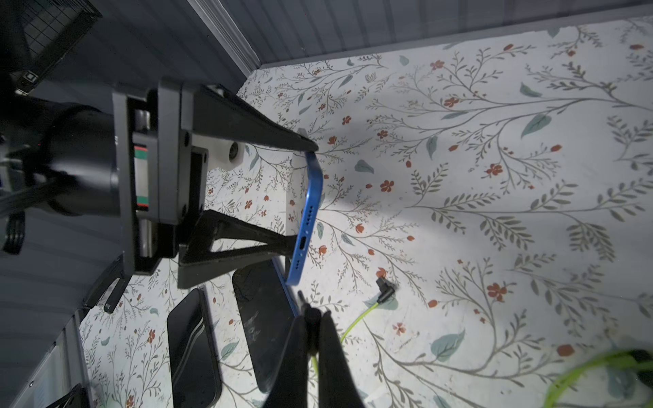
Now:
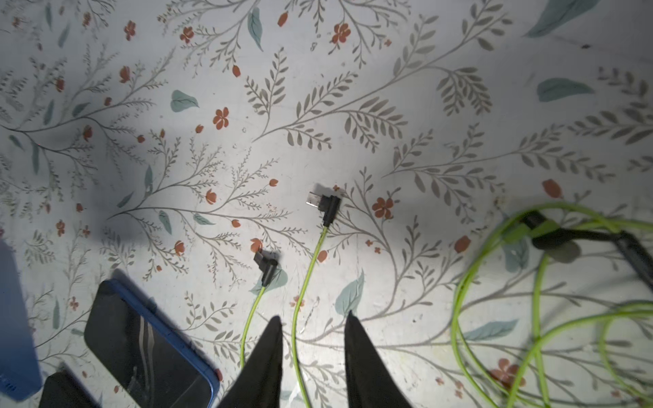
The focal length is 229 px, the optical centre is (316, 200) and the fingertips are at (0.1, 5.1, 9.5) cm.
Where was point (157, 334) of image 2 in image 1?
[286, 297]
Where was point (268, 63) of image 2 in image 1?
[434, 167]
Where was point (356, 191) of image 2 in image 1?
[476, 270]
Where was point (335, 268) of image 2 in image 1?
[441, 317]
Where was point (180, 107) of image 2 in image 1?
[360, 169]
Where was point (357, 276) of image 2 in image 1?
[458, 332]
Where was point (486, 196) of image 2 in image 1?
[597, 322]
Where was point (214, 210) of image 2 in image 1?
[358, 237]
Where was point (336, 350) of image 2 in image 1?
[420, 381]
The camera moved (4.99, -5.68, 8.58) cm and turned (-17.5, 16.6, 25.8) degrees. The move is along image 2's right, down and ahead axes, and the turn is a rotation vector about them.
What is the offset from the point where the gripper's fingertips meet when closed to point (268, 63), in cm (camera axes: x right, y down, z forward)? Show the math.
Match in image 1: (434, 167)
Lens distortion: small
Corrected for the turn = (434, 167) rotated by (17.5, -16.6, -25.8) degrees = (328, 61)
Shift in x = 328 − 268 = 60 px
Pixels from centre = 328 − 316 = 12 px
Depth = (focal length × move right − pixels from centre × move ahead) / shift = (229 × 4.99 − 12 × 8.58) / 60 = (1142.71 − 102.96) / 60 = 1039.75 / 60 = 17.3 cm
Right of the camera ≈ -3.6 cm
Down from the camera ≈ -9.7 cm
Offset = (right, down, depth) − fingertips = (-3.6, -9.7, 17.3) − (0.1, 5.1, 9.5) = (-3.7, -14.8, 7.8) cm
Is that point where the fingertips would close? no
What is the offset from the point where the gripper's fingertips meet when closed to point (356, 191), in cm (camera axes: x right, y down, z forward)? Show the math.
Match in image 1: (476, 270)
Lens distortion: small, but non-square pixels can throw off triangulation
Depth ≈ 15.1 cm
Right of the camera = (x − centre x) × depth / focal length = (356 − 316) × 15.1 / 229 = 2.6 cm
Down from the camera = (y − centre y) × depth / focal length = (191 − 200) × 15.1 / 229 = -0.6 cm
Offset = (right, down, depth) − fingertips = (2.6, -0.6, 15.1) − (0.1, 5.1, 9.5) = (2.5, -5.7, 5.6) cm
Is that point where the fingertips would close? no
